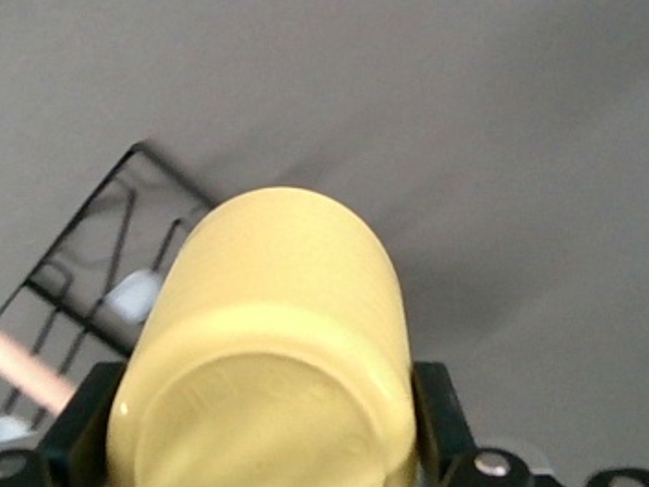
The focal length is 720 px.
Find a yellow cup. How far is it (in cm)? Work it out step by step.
Location: (260, 391)
Edge pixels: (117, 391), (412, 391)
Size in pixels = 412 - 117 = 295 px
True size: about 5.3 cm
Distance = focal length * true size / size in pixels = 720 * 5.3 / 295 = 12.9 cm
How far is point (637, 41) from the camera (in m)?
0.473
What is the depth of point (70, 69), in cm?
46.9
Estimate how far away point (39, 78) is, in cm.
47.0
